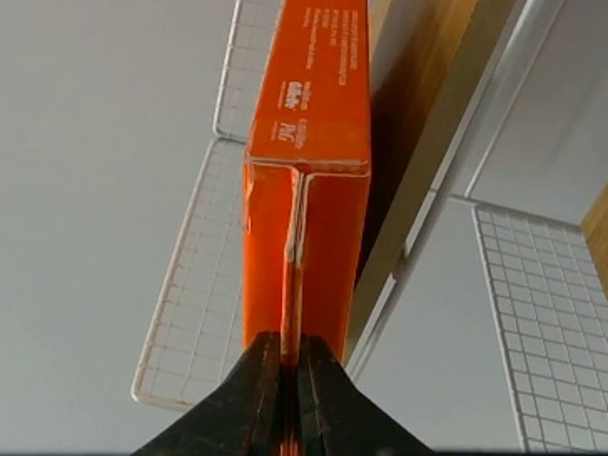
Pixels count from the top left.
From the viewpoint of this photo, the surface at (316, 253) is 0.13 metres away.
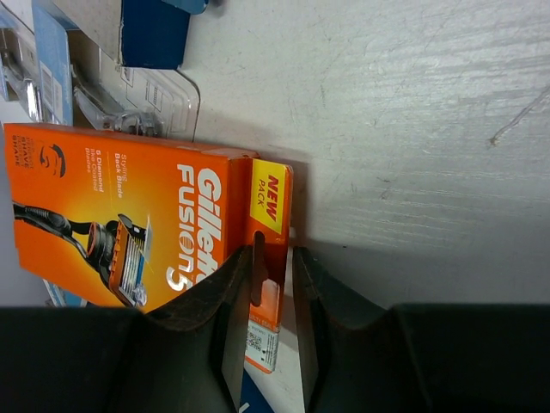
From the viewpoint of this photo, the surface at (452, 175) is 0.10 metres away.
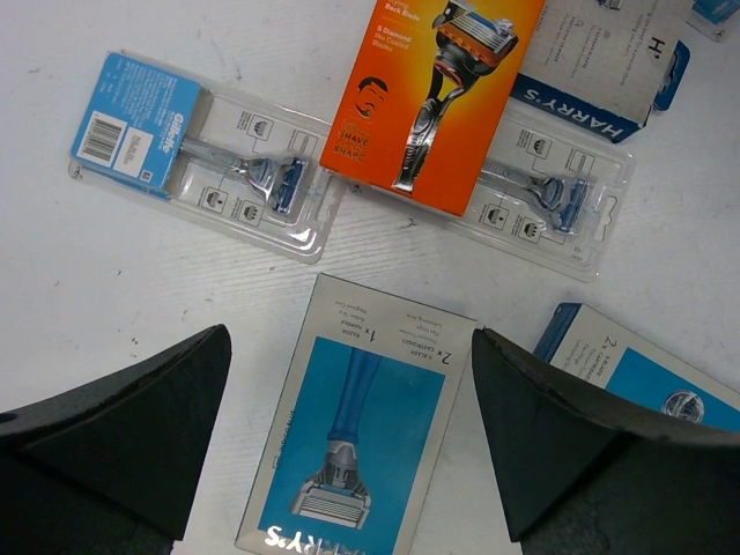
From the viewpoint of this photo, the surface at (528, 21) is 0.28 metres away.
